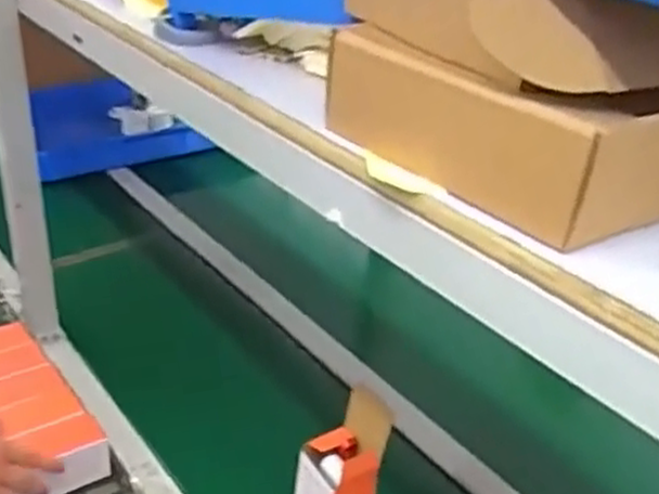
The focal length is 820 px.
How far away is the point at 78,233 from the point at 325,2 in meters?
1.124

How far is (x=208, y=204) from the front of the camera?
73.22 inches

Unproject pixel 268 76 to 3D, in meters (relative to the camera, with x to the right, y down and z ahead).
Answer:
(-0.055, -0.151, 0.723)

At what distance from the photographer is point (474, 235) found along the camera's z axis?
0.473 metres

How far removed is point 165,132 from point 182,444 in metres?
0.912

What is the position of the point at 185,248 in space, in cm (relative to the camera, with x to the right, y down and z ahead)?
(-28.7, 0.3, 160.1)

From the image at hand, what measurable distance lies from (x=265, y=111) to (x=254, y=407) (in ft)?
2.187

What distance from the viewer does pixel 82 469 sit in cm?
100.2

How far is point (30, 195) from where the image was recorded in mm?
1407

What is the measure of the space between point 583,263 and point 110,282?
115.7 centimetres

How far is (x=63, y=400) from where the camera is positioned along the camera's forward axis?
104.4 cm

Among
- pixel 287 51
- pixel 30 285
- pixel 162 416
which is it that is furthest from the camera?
pixel 30 285

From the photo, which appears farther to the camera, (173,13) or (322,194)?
(173,13)

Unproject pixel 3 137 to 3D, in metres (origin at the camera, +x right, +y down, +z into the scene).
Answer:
(-0.550, -0.186, 1.338)

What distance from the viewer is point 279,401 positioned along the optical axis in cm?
118.1

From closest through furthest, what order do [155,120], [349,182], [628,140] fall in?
[628,140] → [349,182] → [155,120]

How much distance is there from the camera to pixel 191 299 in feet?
4.669

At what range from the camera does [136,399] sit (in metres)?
1.271

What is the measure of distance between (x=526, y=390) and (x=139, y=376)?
26.52 inches

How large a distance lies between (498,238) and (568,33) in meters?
0.118

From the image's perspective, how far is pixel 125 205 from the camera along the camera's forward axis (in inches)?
67.35

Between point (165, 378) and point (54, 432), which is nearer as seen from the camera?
point (54, 432)

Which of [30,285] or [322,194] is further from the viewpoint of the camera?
[30,285]
